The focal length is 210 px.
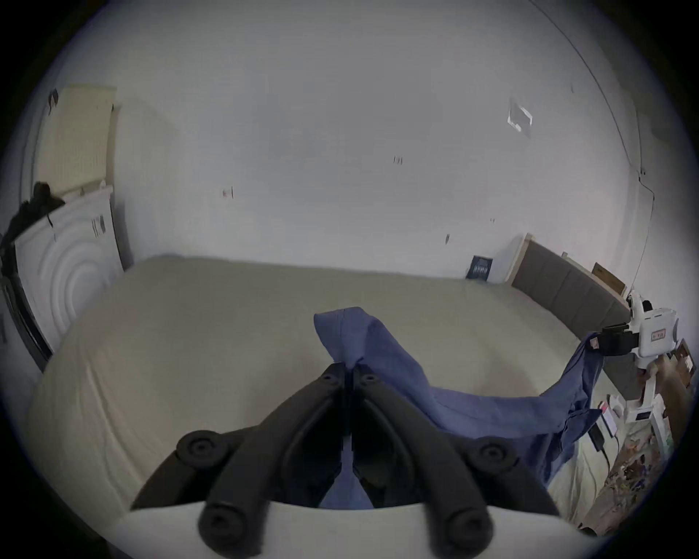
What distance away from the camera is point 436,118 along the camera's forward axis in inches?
24.76

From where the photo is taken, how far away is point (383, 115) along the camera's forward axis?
0.610 m

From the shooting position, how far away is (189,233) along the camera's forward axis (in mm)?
691

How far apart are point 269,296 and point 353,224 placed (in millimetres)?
434

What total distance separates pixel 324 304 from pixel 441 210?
666 millimetres

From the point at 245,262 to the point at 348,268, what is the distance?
0.427 metres

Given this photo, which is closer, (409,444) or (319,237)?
(409,444)

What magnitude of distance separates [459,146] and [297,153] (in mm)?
690

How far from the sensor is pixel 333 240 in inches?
32.67

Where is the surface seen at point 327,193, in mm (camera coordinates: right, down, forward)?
(-84, -332, 734)

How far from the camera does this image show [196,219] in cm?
67.1

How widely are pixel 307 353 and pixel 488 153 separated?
1.131m

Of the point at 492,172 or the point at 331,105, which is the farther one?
the point at 492,172

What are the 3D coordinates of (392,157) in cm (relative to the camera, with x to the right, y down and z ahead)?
(16.6, -48.1, 70.0)

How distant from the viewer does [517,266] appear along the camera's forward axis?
0.996m

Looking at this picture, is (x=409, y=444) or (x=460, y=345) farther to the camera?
(x=460, y=345)

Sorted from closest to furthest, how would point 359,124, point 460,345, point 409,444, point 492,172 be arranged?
1. point 409,444
2. point 460,345
3. point 359,124
4. point 492,172

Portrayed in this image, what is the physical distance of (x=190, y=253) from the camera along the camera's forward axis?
2.384 feet

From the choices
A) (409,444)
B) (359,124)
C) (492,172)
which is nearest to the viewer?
(409,444)

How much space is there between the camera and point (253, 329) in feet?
1.534

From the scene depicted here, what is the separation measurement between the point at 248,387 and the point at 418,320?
0.503 metres

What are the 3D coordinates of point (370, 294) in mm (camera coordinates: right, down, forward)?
(72, 47, 709)

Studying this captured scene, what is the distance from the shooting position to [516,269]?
100.5 cm
